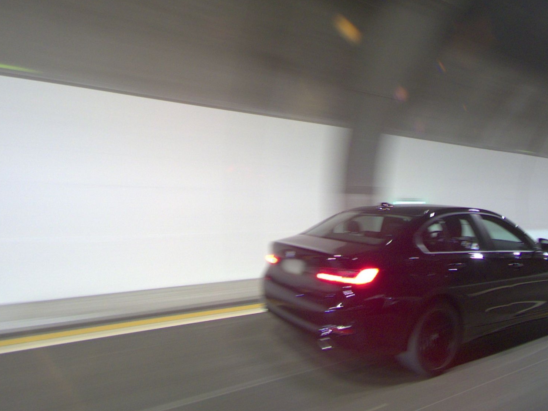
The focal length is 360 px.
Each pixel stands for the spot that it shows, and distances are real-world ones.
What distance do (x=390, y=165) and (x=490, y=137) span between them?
3848mm

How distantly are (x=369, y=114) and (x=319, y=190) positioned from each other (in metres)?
2.02

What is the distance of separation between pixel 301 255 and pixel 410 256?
1.01m

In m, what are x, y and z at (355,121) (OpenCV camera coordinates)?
(1.80, -1.76, 7.93)

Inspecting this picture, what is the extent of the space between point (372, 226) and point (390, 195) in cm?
601

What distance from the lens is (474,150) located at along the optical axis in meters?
10.2

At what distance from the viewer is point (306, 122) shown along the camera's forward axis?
24.3 ft

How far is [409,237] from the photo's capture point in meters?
3.22

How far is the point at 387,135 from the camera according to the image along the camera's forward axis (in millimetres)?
8511

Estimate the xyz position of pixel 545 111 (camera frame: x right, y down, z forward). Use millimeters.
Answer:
(8312, -2745, 10907)

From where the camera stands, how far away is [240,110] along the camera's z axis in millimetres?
6702

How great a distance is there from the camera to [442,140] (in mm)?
9495

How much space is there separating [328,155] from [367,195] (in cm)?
153

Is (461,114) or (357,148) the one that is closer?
(357,148)

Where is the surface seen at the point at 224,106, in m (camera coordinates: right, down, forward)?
(-0.88, -1.69, 6.51)

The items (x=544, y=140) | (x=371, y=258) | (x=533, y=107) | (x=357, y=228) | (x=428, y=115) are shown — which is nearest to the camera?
(x=371, y=258)

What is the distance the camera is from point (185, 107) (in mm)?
6174

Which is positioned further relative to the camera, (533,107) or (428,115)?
(533,107)

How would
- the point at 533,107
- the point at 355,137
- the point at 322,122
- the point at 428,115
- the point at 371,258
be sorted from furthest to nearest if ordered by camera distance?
the point at 533,107, the point at 428,115, the point at 355,137, the point at 322,122, the point at 371,258

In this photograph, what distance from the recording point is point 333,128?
7.76 meters

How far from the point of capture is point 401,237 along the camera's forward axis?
125 inches

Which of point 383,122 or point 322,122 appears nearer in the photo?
point 322,122

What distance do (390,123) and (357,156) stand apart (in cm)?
112
